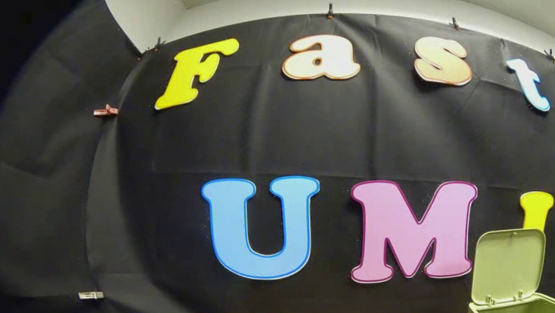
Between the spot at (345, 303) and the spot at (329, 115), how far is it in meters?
0.607m

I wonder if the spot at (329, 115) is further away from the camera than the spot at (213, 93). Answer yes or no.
No

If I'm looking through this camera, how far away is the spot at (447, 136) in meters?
0.587m

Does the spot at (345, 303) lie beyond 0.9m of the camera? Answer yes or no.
No

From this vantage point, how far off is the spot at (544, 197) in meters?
0.441m

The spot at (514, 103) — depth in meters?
0.550m

